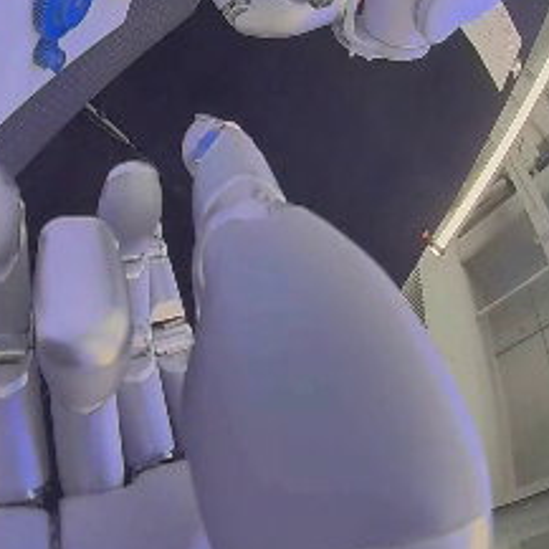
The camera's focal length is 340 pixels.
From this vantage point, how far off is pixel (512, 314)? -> 2426 mm
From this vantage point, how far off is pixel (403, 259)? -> 1245 mm
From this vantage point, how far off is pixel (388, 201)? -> 1146 mm
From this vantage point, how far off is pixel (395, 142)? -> 1071 mm
